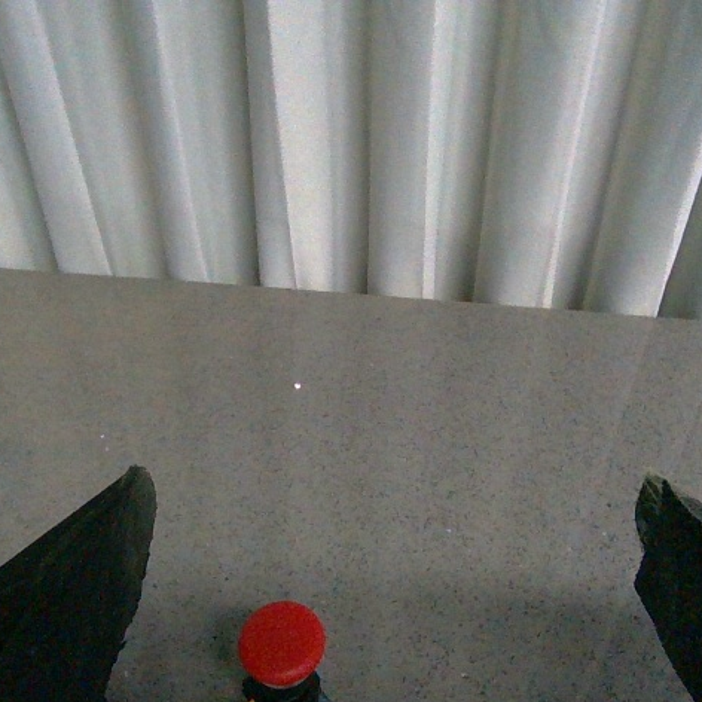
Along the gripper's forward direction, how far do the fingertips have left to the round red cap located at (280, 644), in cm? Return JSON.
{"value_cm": 8.3}
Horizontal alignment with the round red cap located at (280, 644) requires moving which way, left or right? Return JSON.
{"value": "left"}
